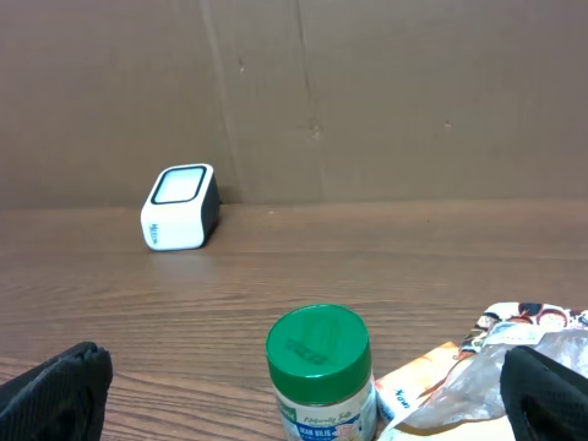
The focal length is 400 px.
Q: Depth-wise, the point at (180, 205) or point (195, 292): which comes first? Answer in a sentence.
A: Of the point at (180, 205) and point (195, 292), the lower depth value goes to point (195, 292).
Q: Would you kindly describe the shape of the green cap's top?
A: The top of the green cap is round.
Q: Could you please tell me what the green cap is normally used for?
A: It is normally used to close the container it sits on.
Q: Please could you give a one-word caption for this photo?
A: Tabletop
